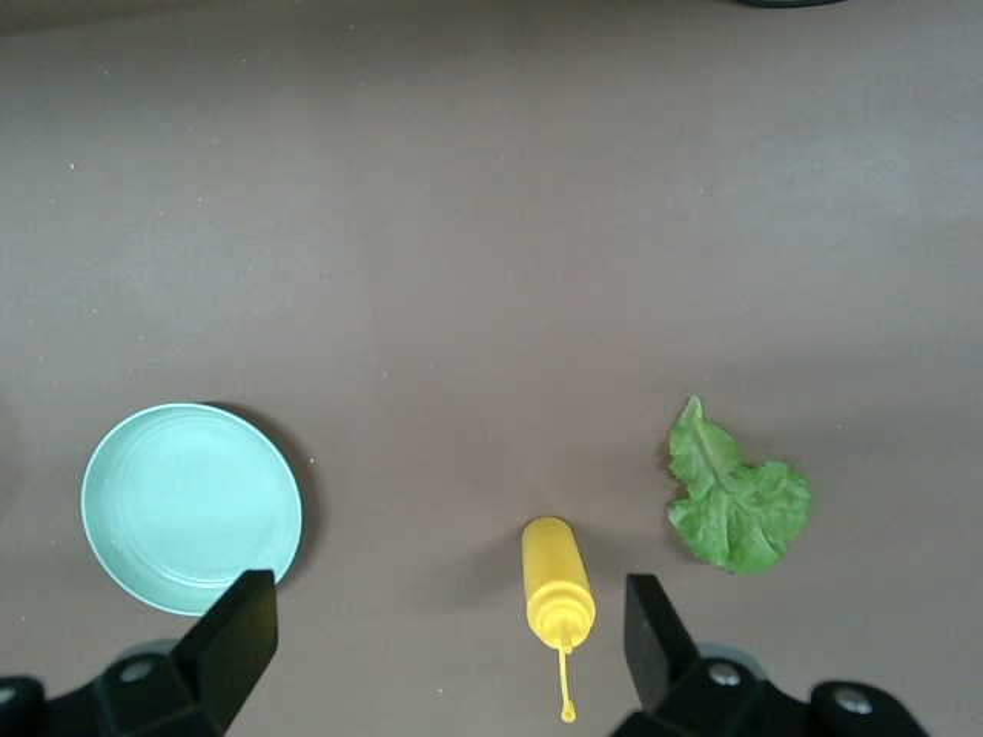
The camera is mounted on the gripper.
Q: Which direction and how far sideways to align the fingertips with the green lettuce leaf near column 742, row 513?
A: right: 23.6 centimetres
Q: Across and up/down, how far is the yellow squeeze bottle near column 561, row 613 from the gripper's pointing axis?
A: right: 5.8 centimetres / down: 13.2 centimetres
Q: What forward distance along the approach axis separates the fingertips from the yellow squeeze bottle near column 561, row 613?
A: 22.4 centimetres
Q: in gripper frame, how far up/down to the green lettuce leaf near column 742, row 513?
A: down: 11.1 centimetres
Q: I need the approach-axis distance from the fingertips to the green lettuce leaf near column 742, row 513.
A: 35.6 centimetres
